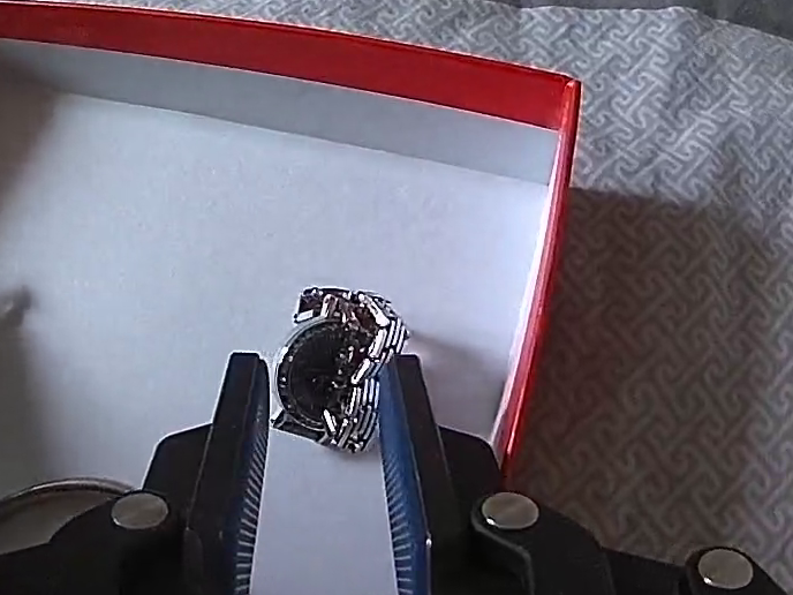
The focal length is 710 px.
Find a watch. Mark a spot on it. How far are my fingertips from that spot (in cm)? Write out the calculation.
Where the fingertips would meet: at (329, 390), depth ≈ 12.9 cm
Watch: at (341, 343), depth ≈ 14.4 cm
Ahead = object depth - fingertip depth = 14.4 - 12.9 = 1.5 cm
Right of the fingertips ≈ 0.3 cm
Down from the fingertips ≈ -0.6 cm
Distance = sqrt(ahead^2 + right^2 + down^2) = sqrt(1.5^2 + 0.3^2 + (-0.6)^2) = 1.6 cm
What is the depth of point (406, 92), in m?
0.161
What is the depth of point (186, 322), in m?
0.164
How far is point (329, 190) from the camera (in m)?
0.177
